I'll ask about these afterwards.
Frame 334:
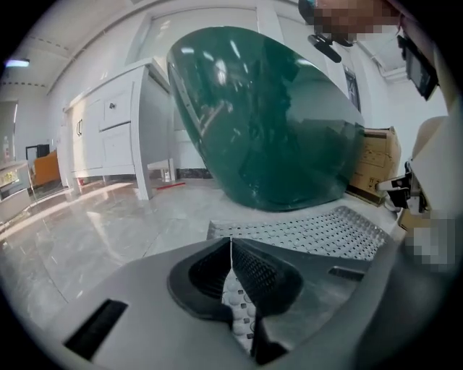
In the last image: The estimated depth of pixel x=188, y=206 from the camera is 476 mm.
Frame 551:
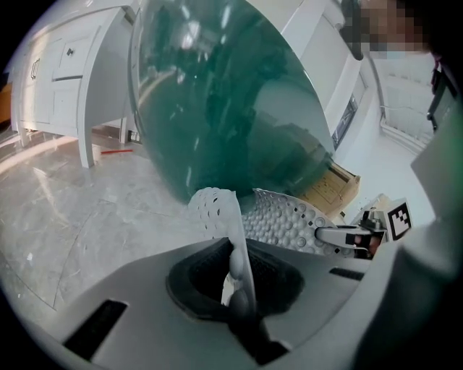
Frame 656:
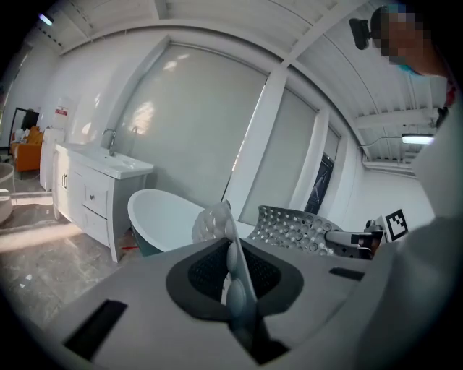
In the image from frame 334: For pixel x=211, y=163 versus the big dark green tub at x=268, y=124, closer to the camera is the big dark green tub at x=268, y=124.
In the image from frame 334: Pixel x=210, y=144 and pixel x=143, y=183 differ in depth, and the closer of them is pixel x=210, y=144.
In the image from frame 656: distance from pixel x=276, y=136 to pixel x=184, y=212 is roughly 1408 mm
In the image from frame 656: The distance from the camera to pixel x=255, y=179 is 1346 mm.
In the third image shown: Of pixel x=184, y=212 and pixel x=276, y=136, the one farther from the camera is pixel x=276, y=136.
